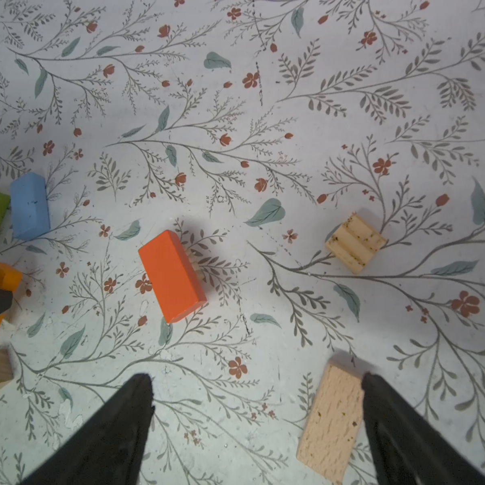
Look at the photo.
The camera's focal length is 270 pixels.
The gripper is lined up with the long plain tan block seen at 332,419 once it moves five centimetres to the right and nine centimetres down.
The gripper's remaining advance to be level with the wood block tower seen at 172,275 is eleven centimetres.
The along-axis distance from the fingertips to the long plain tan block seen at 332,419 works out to four centimetres.
